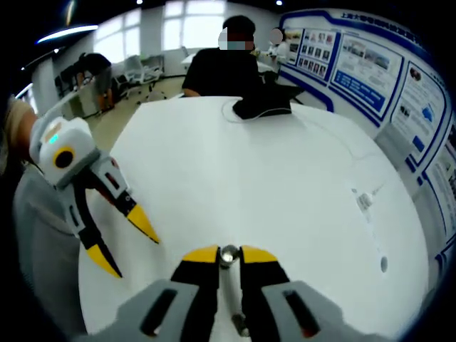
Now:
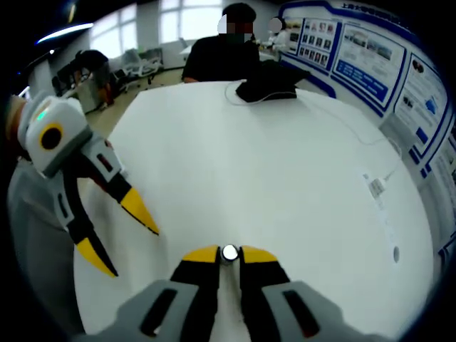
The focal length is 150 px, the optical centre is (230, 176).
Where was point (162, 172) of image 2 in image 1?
[163, 187]
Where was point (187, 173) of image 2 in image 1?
[184, 188]
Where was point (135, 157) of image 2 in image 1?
[138, 171]
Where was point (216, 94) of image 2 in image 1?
[213, 111]
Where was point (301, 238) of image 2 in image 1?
[285, 249]
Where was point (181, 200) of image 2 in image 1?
[179, 213]
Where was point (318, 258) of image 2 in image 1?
[301, 267]
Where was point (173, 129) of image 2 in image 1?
[173, 145]
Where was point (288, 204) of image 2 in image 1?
[275, 218]
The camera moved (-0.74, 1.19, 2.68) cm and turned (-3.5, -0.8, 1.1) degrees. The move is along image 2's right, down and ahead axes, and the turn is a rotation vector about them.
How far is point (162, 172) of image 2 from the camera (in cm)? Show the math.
Same point in image 1: (163, 187)
Lens distortion: too large to triangulate
Depth ≈ 21.7 cm
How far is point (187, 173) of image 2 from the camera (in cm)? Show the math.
Same point in image 1: (184, 188)
Lens distortion: small
Corrected for the turn = (184, 188) rotated by (3.5, 0.8, -1.1) degrees = (187, 180)
Parallax in y = 180 - 173 = 7 px, too small to triangulate
Depth ≈ 22.0 cm
